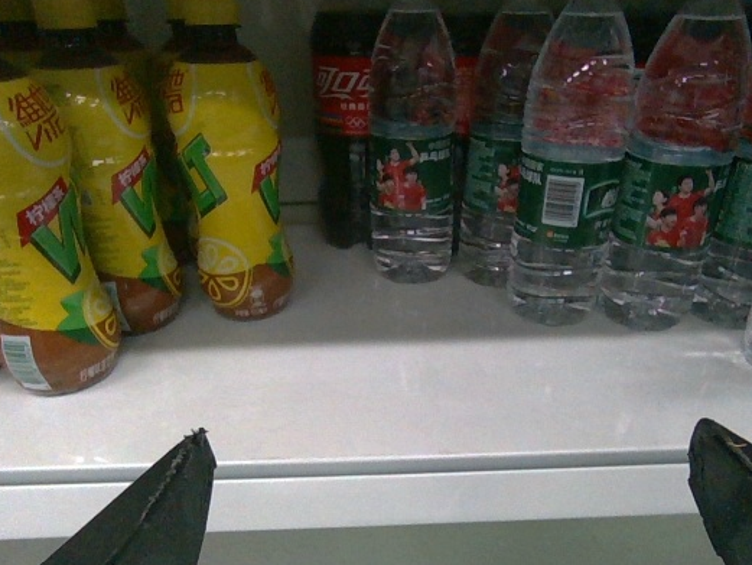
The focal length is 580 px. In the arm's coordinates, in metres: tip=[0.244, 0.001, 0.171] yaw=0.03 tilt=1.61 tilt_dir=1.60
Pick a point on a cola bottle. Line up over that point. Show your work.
Cola bottle: at (341, 126)
Going straight down, the gripper lands: below the picture
Error right in the picture: about -0.050 m
Error up in the picture: about 0.401 m
Picture right, in the arm's axes = (cos(yaw), sin(yaw)) = (cos(0.03), sin(0.03)) = (1.000, 0.030)
Picture up, in the arm's axes = (-sin(yaw), cos(yaw)) = (-0.030, 1.000)
Move = error right * picture right + error up * picture up = -0.050 * (1.000, 0.030) + 0.401 * (-0.030, 1.000) = (-0.062, 0.400) m
New position = tip + move = (0.244, 0.001) + (-0.062, 0.400) = (0.182, 0.401) m
Length of the move = sqrt((-0.062)^2 + 0.400^2) = 0.405 m
Lined up already (within 0.02 m)? 0.405 >= 0.02, so no
